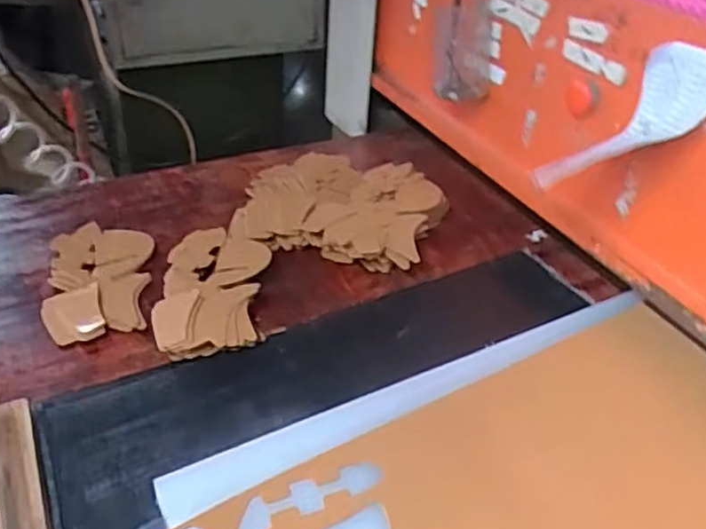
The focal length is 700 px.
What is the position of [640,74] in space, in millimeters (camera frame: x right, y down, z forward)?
(287, -190, 677)

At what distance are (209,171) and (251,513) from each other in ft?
2.02

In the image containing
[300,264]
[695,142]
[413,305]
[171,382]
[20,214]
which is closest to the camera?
[695,142]

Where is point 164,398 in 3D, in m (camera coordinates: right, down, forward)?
(-0.180, 0.128, 0.685)

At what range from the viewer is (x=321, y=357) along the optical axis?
0.72 metres

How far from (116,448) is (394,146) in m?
0.69

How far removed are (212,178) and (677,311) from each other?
64.7 centimetres

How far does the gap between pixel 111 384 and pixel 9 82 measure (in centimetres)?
163.0

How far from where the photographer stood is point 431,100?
97.0cm

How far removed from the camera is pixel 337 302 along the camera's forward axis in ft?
2.65

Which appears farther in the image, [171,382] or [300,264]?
[300,264]

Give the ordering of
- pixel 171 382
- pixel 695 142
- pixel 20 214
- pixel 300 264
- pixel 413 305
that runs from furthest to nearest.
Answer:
1. pixel 20 214
2. pixel 300 264
3. pixel 413 305
4. pixel 171 382
5. pixel 695 142

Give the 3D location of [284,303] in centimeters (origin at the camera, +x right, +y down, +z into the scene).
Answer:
(-7.8, 4.4, 81.3)

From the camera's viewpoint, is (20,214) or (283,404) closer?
(283,404)

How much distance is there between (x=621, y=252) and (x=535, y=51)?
10.40 inches

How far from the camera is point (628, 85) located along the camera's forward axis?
2.238 ft

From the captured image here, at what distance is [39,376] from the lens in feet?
2.36

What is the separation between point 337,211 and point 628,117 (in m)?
0.36

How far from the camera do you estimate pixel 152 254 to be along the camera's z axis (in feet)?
2.92

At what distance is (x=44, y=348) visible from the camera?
2.478 feet

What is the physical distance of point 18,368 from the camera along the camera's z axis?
733 millimetres

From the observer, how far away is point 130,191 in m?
0.99

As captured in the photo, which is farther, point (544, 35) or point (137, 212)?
point (137, 212)
